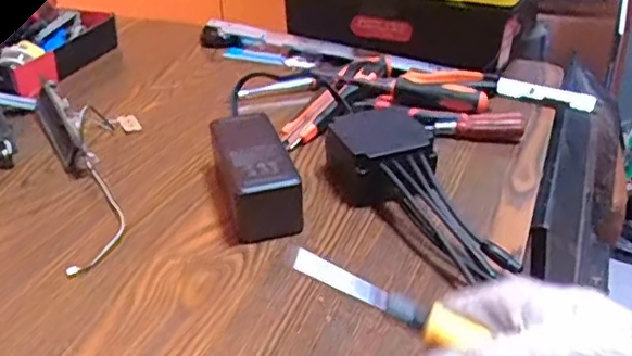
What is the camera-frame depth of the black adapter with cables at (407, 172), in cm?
53.2
